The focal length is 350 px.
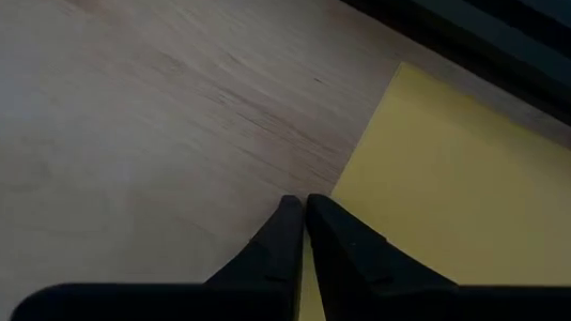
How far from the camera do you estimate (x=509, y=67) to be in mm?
94

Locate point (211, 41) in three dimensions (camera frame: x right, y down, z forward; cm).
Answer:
(-2.1, -3.4, 9.6)

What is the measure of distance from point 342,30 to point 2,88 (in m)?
0.099

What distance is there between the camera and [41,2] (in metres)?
0.094

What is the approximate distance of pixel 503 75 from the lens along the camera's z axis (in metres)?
0.096

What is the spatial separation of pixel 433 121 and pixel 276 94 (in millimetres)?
44

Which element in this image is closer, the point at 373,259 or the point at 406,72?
the point at 373,259

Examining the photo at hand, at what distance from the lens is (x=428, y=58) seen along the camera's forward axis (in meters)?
0.096

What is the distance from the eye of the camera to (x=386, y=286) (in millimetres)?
57

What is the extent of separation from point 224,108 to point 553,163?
9.3cm

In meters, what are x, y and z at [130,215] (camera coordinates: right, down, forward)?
(-0.045, 0.016, 0.100)

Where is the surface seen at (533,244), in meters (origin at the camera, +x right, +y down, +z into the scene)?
(0.065, 0.022, 0.094)

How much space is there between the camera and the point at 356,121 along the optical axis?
0.321 ft

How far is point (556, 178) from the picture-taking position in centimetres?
9.7

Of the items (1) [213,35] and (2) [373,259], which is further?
(1) [213,35]

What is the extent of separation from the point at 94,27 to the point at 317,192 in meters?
0.079

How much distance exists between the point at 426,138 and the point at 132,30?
0.290ft

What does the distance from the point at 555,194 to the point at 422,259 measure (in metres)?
0.040

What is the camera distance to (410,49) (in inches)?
3.79

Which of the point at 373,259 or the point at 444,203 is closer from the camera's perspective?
the point at 373,259

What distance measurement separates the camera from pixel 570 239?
0.310 feet
